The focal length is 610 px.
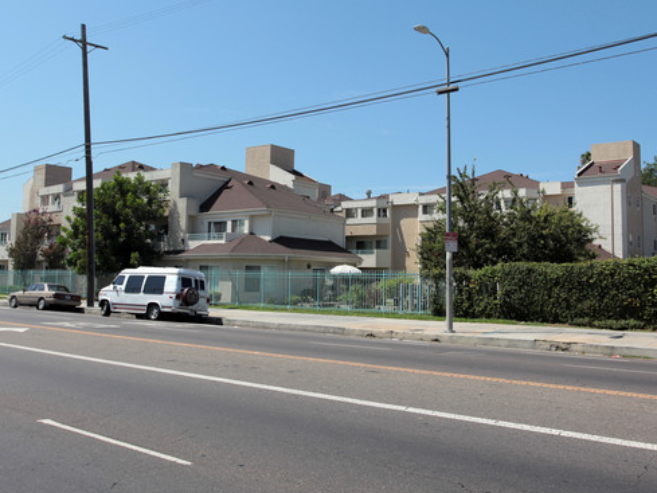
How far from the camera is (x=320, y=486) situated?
15.4ft

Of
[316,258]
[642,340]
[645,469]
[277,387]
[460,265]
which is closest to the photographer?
[645,469]

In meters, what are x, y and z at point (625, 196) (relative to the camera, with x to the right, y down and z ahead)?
(21.61, -3.62, 44.10)

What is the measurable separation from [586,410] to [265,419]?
12.7ft

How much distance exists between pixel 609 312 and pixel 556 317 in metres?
1.81

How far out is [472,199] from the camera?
2714 centimetres

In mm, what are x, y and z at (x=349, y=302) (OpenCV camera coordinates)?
(969, 2544, 27384)

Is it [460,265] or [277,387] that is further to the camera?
[460,265]

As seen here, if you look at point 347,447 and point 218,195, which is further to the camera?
point 218,195

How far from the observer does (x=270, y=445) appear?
5.78 metres

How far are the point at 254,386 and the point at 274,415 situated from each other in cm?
185

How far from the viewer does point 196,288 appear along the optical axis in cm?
2387

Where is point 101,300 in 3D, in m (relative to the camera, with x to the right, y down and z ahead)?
(-9.68, 2.29, 25.93)

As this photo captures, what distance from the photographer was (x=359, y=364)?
11125 mm

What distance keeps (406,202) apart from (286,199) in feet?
48.6

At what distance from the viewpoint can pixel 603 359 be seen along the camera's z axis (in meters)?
13.5

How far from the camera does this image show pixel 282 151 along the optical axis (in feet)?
192

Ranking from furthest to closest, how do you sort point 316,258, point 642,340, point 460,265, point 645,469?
point 316,258 → point 460,265 → point 642,340 → point 645,469

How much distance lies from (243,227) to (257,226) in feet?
3.21

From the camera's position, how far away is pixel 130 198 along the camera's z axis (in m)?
40.7

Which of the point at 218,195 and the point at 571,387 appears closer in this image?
the point at 571,387

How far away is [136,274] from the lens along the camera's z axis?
24531mm

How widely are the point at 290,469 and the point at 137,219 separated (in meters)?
38.8
